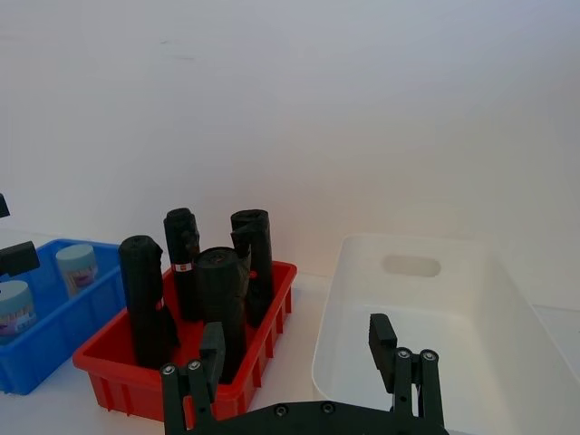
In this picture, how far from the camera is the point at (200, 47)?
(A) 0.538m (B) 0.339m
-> A
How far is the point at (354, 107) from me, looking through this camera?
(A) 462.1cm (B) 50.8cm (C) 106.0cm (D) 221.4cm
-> B
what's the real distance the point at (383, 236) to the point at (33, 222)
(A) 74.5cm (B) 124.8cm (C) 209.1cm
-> A
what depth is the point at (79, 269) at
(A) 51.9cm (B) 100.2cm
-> A
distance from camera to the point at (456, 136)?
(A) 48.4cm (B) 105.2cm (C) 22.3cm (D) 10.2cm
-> A
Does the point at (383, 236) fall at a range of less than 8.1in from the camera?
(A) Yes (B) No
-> B
